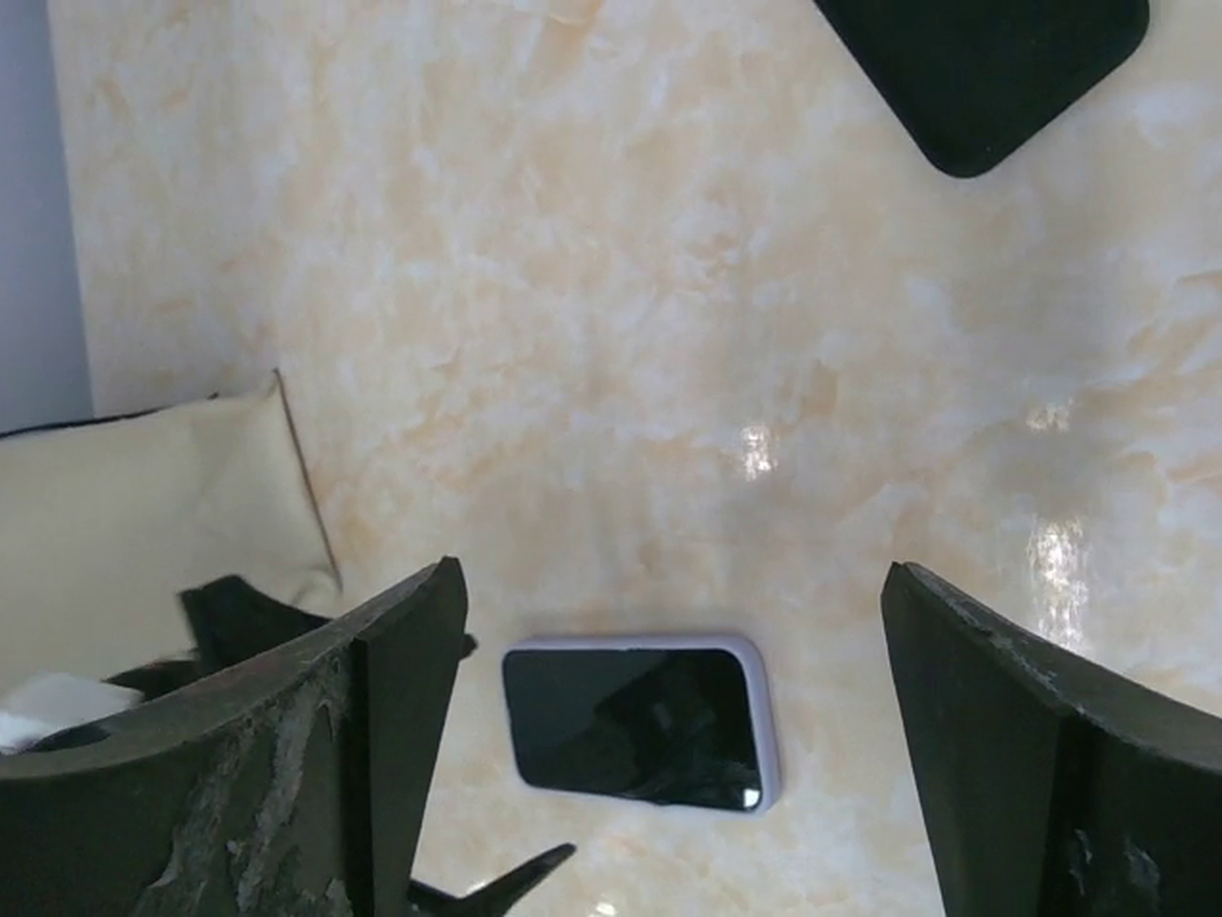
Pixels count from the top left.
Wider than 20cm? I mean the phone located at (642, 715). No
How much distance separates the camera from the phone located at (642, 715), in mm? 373
